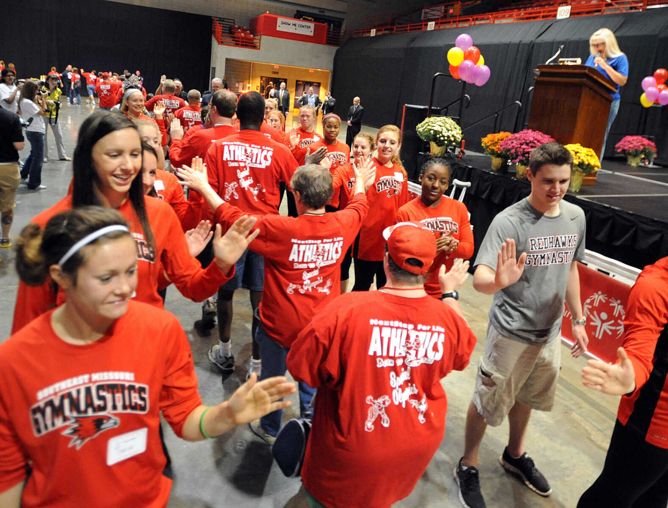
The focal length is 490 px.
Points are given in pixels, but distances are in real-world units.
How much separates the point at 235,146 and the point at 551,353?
8.24 ft

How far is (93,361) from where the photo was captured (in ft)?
4.13

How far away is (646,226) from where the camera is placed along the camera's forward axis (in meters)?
4.45

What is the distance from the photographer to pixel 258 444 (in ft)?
9.85

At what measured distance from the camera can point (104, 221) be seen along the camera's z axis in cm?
129

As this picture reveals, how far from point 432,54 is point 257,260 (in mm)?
17663

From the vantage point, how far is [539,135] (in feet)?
19.5

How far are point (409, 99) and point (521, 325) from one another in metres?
19.7

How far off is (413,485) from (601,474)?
0.89m

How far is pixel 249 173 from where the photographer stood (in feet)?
11.9

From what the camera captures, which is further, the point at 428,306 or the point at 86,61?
the point at 86,61

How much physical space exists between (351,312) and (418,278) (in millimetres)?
276

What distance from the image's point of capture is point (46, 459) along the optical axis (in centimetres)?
125

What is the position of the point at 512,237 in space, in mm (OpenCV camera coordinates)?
(956, -91, 2604)

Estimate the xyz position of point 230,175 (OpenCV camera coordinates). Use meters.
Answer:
(-0.77, -0.59, 3.62)

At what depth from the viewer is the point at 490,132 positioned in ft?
52.9

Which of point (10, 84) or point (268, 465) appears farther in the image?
point (10, 84)

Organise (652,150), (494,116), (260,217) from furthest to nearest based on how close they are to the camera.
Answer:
(494,116) → (652,150) → (260,217)

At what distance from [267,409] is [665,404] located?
1.54 meters

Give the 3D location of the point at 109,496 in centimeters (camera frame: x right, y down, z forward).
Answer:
(-59, 64, 129)

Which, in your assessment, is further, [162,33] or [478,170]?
[162,33]

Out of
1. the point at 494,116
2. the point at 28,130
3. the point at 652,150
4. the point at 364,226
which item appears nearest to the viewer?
the point at 364,226

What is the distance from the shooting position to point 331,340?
164 cm
